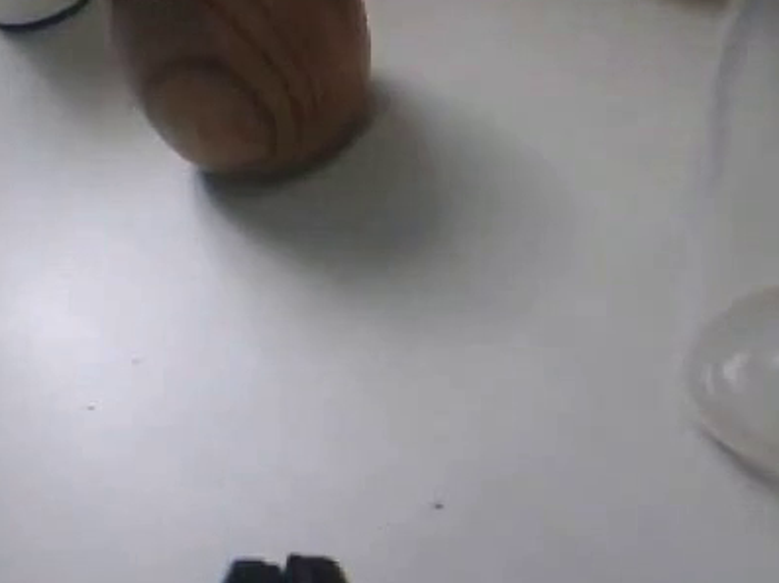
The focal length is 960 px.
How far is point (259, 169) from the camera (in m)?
0.297
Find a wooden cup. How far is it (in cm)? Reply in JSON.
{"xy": [242, 42], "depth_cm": 25.6}
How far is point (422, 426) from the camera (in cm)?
24.8
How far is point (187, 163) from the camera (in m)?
0.326
